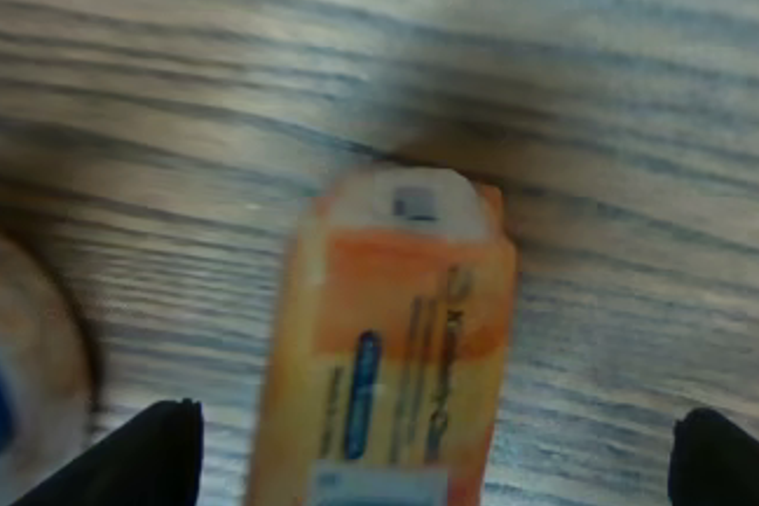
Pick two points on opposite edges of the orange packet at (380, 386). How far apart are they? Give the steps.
True span: about 2.6 cm
Edges: (270, 367), (496, 408)
Apparent span = sqrt((496 - 270)^2 + (408 - 367)^2) = 230 px
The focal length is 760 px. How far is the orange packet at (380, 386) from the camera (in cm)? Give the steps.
Distance from the camera = focal length * true span / apparent span = 760 * 2.6 / 230 = 8.6 cm
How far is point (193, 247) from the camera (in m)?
0.136
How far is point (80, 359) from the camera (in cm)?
13.4
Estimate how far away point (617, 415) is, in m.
0.133
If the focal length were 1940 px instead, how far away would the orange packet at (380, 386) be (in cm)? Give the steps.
Distance from the camera = focal length * true span / apparent span = 1940 * 2.6 / 230 = 21.9 cm
